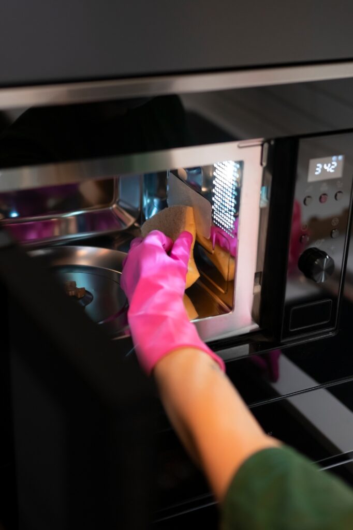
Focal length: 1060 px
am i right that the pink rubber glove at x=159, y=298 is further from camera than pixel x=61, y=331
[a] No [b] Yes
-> [b] Yes
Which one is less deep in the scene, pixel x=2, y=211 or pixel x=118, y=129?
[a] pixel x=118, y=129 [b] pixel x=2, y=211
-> [a] pixel x=118, y=129
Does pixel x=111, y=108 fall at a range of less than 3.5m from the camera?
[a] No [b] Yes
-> [b] Yes
